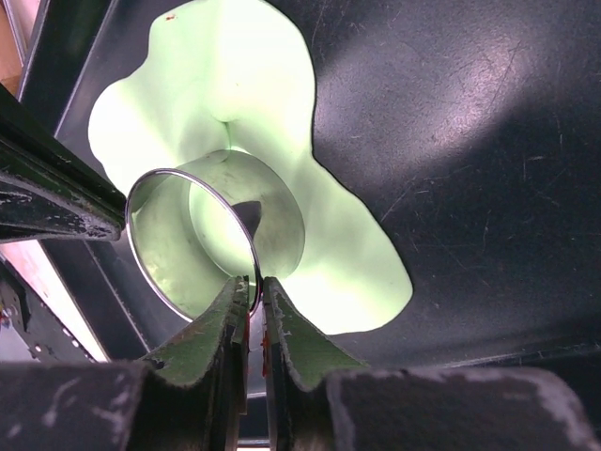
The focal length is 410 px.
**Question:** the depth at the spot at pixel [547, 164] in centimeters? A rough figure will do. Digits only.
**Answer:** 11

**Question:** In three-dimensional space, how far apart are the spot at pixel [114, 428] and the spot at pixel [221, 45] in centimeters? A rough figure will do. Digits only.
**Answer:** 15

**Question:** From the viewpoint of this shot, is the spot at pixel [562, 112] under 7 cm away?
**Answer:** No.

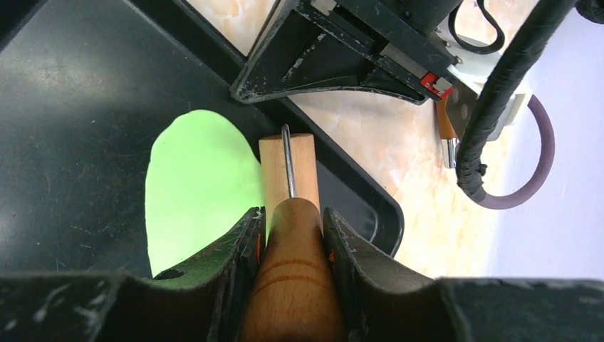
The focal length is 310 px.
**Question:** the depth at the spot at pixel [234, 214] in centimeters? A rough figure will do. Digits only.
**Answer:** 23

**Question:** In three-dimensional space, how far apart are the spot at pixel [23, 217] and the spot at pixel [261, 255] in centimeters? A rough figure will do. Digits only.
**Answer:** 14

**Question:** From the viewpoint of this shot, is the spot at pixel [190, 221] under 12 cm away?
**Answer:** No.

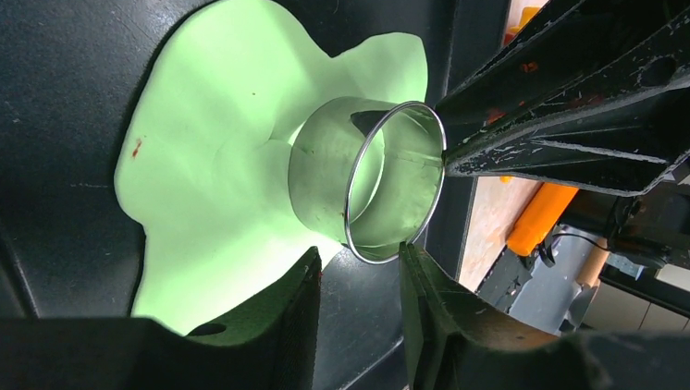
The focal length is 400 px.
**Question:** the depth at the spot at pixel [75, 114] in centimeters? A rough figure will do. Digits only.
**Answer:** 11

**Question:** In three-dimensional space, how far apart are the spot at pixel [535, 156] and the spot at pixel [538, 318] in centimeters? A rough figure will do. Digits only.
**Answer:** 58

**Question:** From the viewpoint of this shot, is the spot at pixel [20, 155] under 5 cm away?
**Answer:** No.

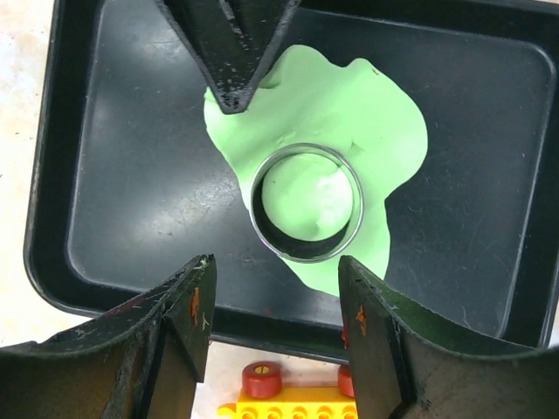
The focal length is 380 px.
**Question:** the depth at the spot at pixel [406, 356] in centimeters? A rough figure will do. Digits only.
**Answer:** 7

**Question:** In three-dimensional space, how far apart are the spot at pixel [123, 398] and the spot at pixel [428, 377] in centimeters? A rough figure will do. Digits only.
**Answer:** 5

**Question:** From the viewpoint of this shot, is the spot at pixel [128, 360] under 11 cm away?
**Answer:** Yes.

